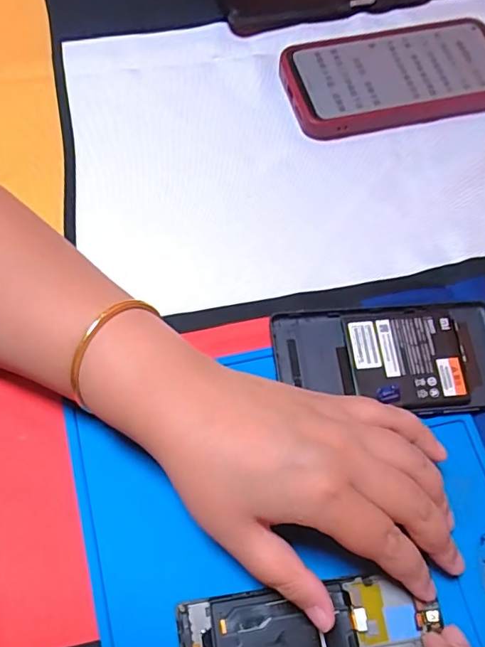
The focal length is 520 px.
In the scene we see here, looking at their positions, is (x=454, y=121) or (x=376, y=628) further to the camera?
(x=454, y=121)

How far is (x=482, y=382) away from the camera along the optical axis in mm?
311

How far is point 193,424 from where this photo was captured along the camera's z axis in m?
0.229

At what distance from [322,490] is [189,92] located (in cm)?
31.8

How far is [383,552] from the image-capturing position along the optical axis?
8.72 inches

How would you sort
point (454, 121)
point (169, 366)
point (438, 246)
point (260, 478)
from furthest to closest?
point (454, 121) → point (438, 246) → point (169, 366) → point (260, 478)

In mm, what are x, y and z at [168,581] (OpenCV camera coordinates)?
(-38, 133, 242)

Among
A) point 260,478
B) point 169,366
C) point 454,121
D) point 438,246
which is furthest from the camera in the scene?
point 454,121

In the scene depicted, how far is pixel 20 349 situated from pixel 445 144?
32.4 cm

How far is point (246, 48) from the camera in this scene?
1.465 ft

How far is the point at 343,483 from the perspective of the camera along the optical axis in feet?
0.718

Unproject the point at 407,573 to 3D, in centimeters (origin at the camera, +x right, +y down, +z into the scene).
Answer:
(7.7, 11.8, 22.6)

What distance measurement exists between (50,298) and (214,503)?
13.1cm

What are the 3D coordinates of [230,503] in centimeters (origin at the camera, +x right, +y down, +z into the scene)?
(-0.6, 8.2, 22.2)

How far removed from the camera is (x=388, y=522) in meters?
0.224

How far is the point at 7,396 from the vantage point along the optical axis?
290 mm

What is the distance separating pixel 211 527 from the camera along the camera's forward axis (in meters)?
0.225

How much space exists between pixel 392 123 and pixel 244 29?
13.6 cm

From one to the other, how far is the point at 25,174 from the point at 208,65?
0.550 feet

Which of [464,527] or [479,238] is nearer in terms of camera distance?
[464,527]

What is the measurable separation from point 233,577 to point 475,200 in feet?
0.974

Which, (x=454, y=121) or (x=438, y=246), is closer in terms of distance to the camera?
(x=438, y=246)

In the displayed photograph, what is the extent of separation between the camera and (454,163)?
402mm
